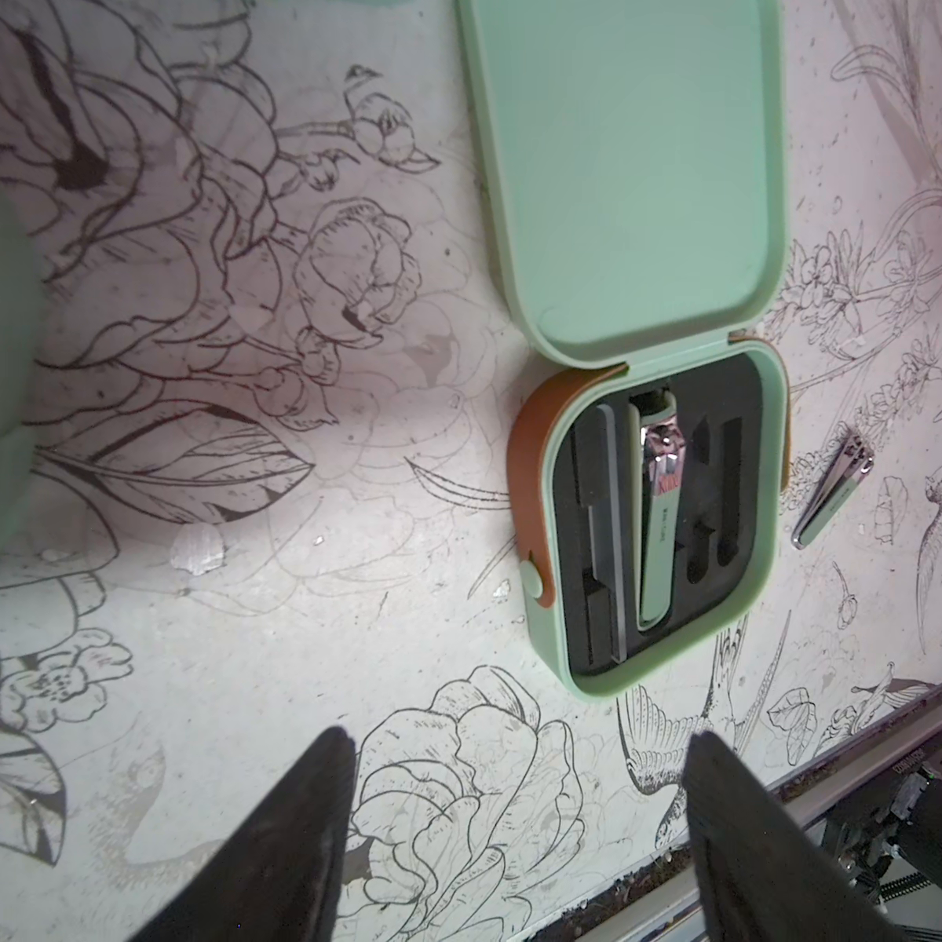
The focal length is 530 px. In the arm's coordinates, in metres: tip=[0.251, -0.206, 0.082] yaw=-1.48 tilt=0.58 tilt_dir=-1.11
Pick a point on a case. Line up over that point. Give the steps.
Case: at (625, 100)
Going straight down, the gripper lands at: (397, 591)
Offset right in the image ≈ 0.072 m
Offset up in the image ≈ 0.127 m
Image right, in the arm's axes = (cos(yaw), sin(yaw)) = (cos(-1.48), sin(-1.48)) = (0.091, -0.996)
Image up, in the arm's axes = (-sin(yaw), cos(yaw)) = (0.996, 0.091)
Move = offset right × image right + offset up × image up = 0.072 × (0.091, -0.996) + 0.127 × (0.996, 0.091) = (0.133, -0.060) m
Goal = tip + move = (0.251, -0.206) + (0.133, -0.060) = (0.384, -0.266) m
Length of the move = √(0.133² + (-0.060)²) = 0.146 m
Lined up to begin with (within 0.02 m)? 0.146 ≥ 0.02, so no
